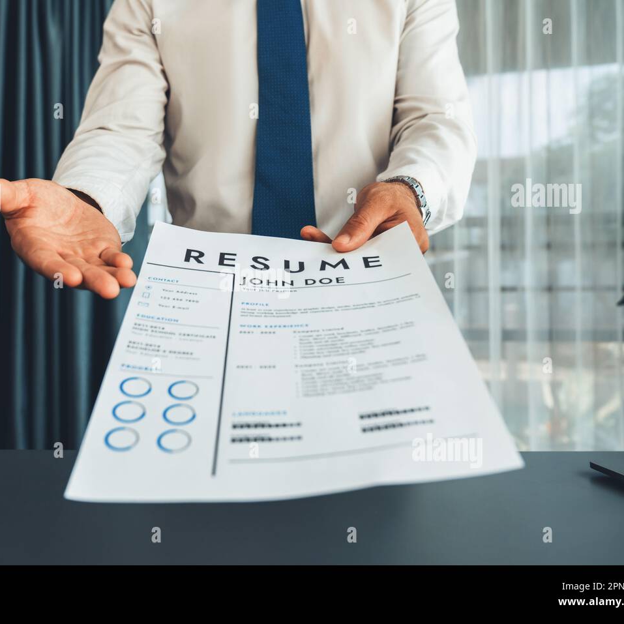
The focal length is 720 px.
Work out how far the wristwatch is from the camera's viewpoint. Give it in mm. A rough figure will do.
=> About 697 millimetres.
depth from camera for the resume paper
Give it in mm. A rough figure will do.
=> About 425 millimetres.
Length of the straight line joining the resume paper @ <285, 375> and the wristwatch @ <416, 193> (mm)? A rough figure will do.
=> About 341 millimetres.
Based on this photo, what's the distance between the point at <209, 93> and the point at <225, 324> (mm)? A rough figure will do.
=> About 497 millimetres.
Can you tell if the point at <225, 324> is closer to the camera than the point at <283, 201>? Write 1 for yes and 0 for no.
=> 1
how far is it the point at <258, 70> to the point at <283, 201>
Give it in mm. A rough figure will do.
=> About 161 millimetres.
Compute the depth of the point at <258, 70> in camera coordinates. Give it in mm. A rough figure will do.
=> About 861 millimetres.
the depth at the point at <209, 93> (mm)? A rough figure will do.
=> About 879 millimetres.
